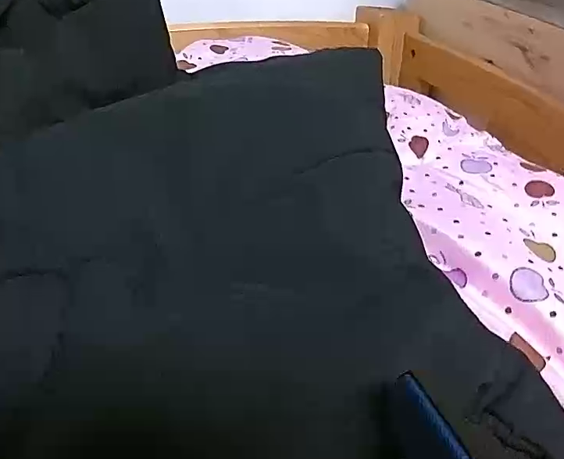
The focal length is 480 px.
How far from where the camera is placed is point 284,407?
12.5cm

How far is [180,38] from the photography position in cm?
54.1

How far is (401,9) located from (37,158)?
591 mm

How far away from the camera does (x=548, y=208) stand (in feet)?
0.764

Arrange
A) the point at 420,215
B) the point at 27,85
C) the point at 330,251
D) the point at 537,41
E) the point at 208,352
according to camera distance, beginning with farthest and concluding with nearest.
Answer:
1. the point at 537,41
2. the point at 27,85
3. the point at 420,215
4. the point at 330,251
5. the point at 208,352

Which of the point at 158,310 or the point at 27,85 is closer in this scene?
the point at 158,310

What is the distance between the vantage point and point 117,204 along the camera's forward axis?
0.194 metres

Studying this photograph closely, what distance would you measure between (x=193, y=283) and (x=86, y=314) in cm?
3.9

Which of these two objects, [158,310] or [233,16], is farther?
[233,16]

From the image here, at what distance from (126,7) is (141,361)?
0.248 meters

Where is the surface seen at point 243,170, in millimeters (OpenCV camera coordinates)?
(-17, -26, 210)

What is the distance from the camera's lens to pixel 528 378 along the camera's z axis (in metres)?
0.129

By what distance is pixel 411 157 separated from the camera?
0.288 meters

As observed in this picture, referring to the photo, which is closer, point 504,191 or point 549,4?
point 504,191

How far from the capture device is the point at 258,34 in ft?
1.872

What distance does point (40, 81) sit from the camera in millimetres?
281

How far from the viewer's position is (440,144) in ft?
0.990

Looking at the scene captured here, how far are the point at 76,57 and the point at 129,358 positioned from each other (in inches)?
8.99

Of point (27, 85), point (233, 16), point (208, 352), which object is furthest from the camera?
point (233, 16)

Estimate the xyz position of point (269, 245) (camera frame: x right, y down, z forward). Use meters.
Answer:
(-0.004, 0.006, 0.178)

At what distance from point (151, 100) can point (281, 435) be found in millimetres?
185

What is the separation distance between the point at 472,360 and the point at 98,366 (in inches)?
4.55

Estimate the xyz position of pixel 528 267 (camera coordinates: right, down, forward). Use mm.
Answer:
(112, 16, 196)
